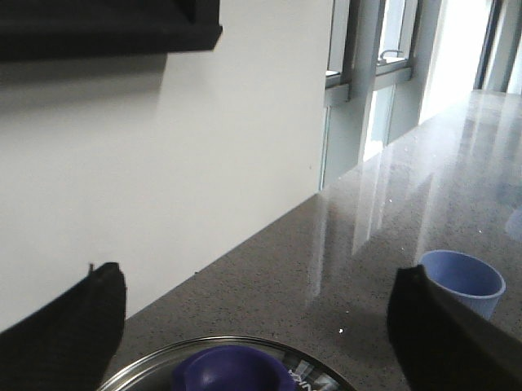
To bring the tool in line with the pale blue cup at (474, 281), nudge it right.
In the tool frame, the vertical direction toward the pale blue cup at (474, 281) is down.
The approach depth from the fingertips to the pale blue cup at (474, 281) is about 27.3 cm.
